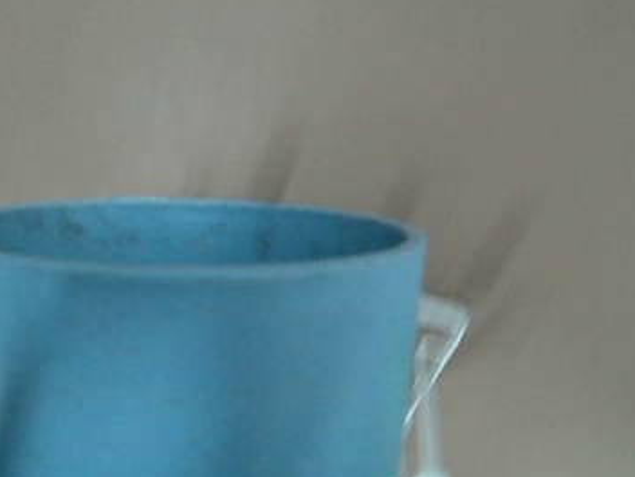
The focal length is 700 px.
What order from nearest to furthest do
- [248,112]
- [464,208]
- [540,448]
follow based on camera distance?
[248,112]
[464,208]
[540,448]

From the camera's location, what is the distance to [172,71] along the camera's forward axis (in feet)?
1.415

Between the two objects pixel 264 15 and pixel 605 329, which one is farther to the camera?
pixel 605 329

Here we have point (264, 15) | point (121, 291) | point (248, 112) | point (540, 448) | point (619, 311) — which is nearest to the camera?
point (121, 291)

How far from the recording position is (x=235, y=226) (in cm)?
16.5

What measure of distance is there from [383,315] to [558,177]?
38.6cm

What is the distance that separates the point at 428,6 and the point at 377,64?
0.043 meters

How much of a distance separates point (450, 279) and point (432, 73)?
0.151m

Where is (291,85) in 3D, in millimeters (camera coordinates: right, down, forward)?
(-17, -94, 434)

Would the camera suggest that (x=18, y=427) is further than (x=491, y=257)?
No

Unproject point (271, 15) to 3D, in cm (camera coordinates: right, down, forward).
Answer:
(-2.8, -13.1, 41.1)

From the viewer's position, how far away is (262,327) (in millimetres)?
92

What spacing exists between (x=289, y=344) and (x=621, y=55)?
38.6cm

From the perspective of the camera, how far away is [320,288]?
94 millimetres

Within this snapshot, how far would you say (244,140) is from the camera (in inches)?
17.91

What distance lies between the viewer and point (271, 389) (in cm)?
9.4

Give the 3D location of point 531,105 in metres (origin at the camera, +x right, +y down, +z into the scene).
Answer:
(0.126, -0.079, 0.435)

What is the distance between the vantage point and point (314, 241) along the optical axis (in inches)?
6.18

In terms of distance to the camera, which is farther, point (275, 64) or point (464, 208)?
point (464, 208)

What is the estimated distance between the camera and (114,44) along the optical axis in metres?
0.423

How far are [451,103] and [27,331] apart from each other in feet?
1.249

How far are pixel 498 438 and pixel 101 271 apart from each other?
552 mm

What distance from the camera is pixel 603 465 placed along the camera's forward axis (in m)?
0.594
